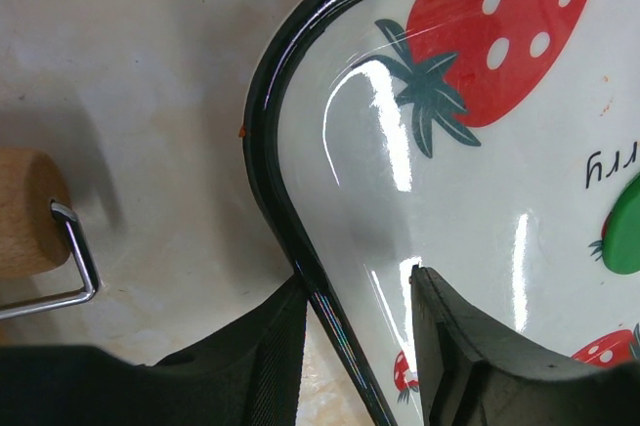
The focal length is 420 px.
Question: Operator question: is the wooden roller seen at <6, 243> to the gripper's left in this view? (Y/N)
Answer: Y

